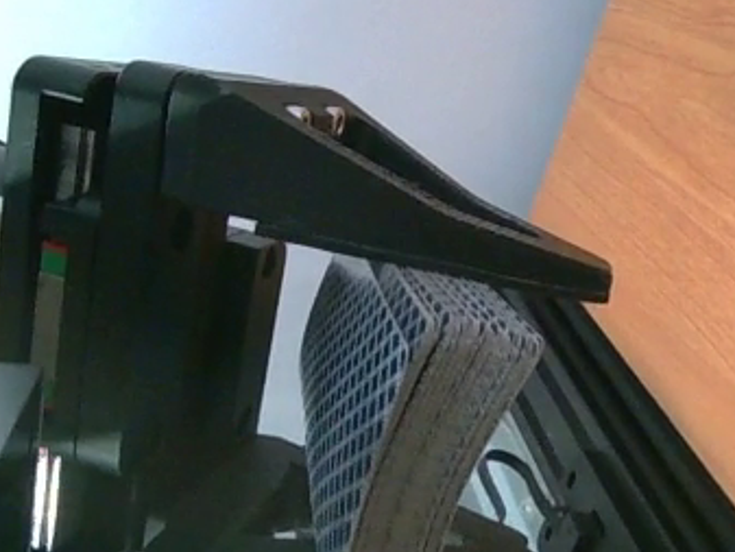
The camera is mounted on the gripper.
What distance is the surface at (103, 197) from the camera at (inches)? 5.7 inches
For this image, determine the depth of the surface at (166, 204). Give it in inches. 5.7 inches
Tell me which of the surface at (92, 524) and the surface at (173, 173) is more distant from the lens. The surface at (92, 524)
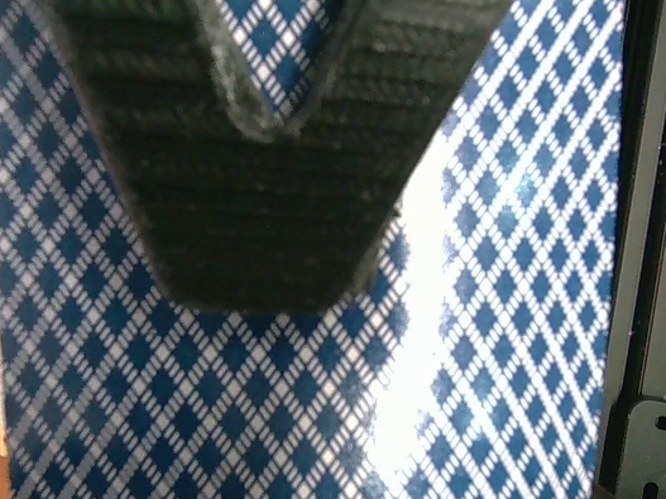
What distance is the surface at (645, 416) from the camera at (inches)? 8.9 inches
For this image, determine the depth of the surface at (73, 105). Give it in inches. 1.8 inches
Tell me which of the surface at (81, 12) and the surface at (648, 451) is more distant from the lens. The surface at (648, 451)
